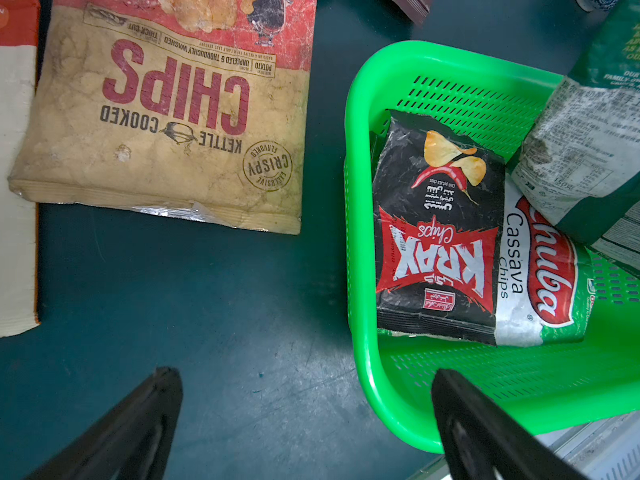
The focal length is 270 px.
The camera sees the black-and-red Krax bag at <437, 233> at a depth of 24.4 centimeters.
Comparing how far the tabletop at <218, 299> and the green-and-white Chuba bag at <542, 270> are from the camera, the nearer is the tabletop.
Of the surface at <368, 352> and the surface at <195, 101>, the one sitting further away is the surface at <195, 101>.
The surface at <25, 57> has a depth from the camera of 18.8 centimeters.
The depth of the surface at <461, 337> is 25.4 centimeters.
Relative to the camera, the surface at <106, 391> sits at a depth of 19.4 centimeters.
